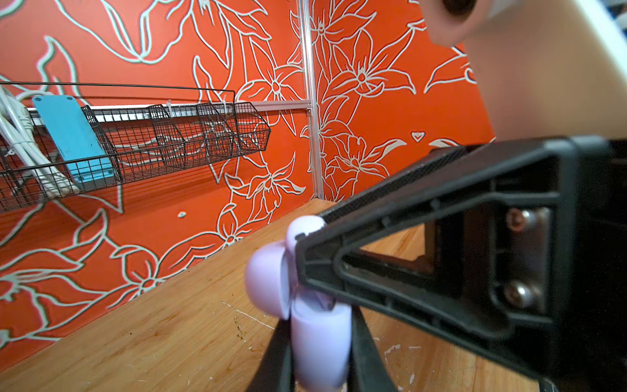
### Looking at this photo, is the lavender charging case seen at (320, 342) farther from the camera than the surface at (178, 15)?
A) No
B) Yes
A

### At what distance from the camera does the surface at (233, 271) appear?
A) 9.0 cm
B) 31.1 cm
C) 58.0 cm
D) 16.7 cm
C

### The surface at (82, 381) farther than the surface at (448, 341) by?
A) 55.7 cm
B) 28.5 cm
B

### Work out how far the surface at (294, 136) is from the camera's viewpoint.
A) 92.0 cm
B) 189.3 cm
A

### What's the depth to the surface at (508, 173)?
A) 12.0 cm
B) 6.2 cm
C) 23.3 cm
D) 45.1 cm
B

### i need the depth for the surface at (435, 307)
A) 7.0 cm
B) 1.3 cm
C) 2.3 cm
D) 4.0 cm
A

